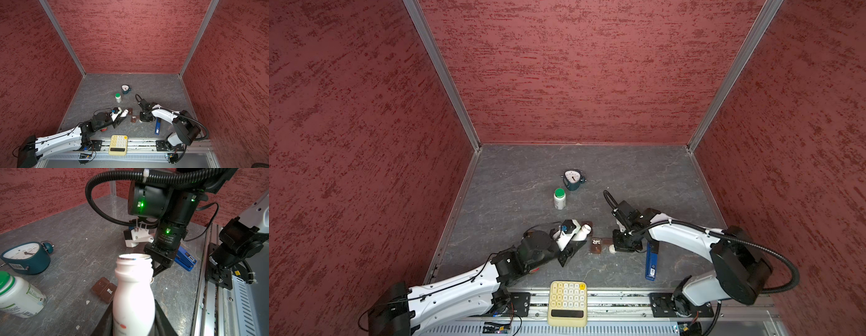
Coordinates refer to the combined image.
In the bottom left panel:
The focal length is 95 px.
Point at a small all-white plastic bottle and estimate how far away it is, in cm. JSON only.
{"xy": [133, 296], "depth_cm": 6.4}
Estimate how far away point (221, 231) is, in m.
0.286
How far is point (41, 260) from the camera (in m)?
0.270
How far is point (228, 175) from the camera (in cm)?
11.7
